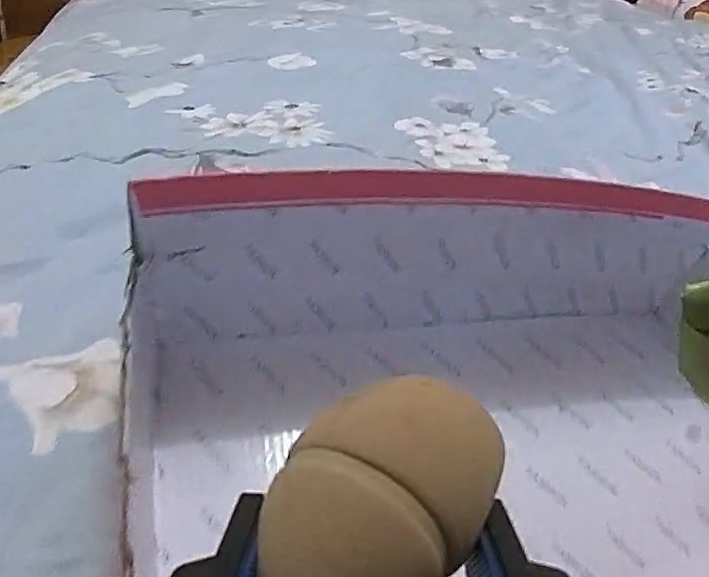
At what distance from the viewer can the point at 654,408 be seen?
0.901ft

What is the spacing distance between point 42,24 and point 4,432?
337.6 cm

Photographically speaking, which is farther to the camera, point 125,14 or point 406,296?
point 125,14

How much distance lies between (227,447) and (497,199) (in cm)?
14.8

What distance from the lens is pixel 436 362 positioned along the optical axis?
27.9cm

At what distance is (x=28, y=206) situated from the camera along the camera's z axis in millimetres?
362

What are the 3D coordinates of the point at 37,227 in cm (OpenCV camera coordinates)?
(-19.4, -4.1, 33.9)

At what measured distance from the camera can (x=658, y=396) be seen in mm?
280

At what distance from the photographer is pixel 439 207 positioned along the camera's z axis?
0.241 m

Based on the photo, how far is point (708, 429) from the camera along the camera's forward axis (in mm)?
268

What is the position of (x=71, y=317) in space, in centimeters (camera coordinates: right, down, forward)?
(-13.7, 1.1, 27.4)

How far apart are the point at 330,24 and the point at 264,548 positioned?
81.9cm

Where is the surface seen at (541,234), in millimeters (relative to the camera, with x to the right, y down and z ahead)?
(83, -25, 263)

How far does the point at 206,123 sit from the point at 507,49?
51.8cm

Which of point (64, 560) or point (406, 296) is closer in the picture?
point (64, 560)

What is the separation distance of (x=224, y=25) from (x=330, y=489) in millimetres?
809

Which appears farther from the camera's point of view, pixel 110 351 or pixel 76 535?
pixel 110 351

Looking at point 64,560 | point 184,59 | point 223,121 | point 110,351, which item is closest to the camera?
point 64,560

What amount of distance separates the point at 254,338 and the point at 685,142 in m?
0.560

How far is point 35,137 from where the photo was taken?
458 millimetres

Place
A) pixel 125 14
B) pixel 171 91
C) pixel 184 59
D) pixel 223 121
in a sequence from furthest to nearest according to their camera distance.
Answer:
pixel 125 14 → pixel 184 59 → pixel 171 91 → pixel 223 121

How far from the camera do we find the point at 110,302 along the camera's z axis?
0.284 meters

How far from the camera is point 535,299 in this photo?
302mm
